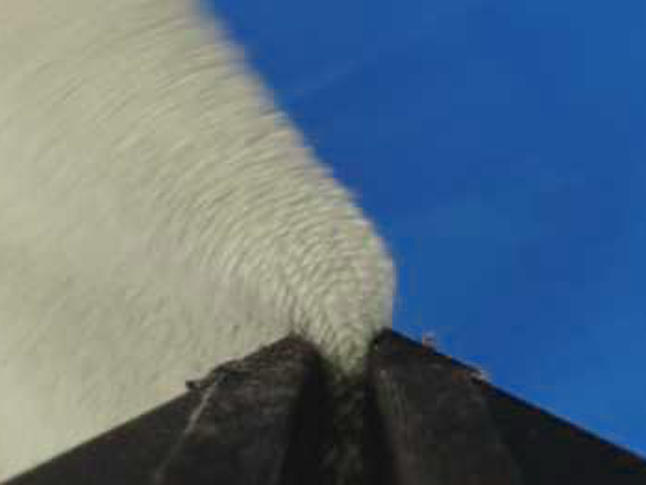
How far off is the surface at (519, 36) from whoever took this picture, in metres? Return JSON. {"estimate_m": 0.452}
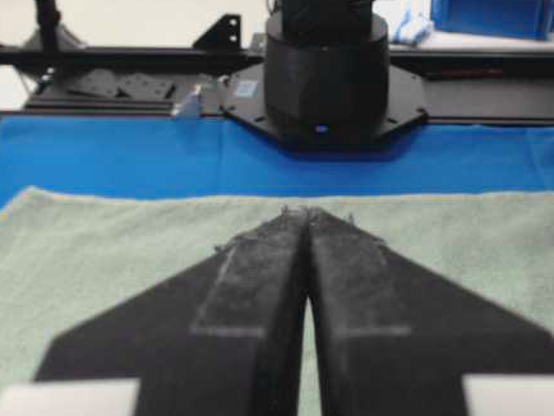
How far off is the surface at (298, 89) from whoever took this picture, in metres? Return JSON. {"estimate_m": 0.703}
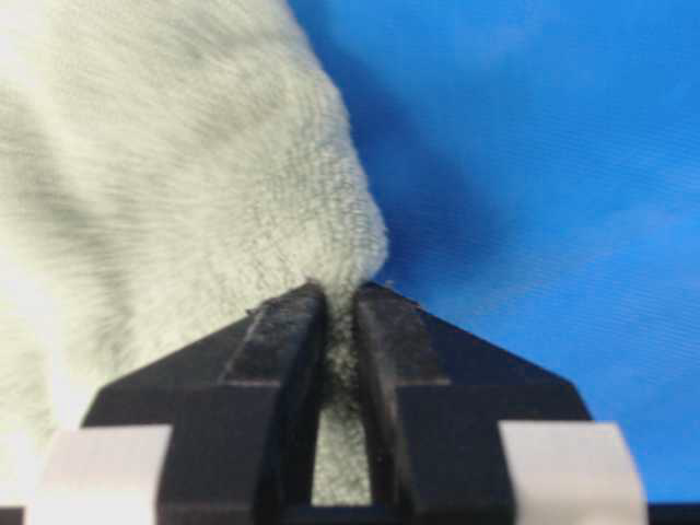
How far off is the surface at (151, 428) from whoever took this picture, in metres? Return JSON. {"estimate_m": 0.079}
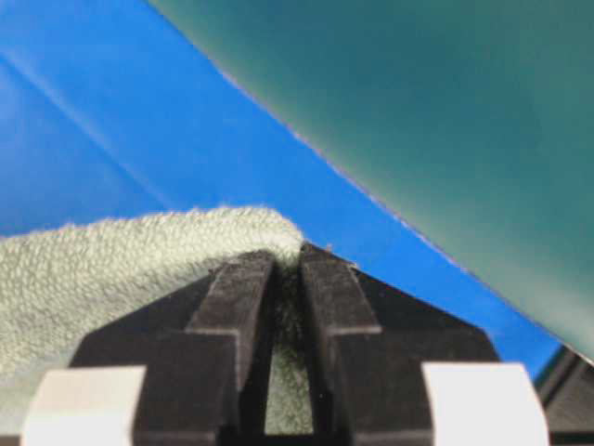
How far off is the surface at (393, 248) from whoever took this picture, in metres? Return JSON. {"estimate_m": 0.498}
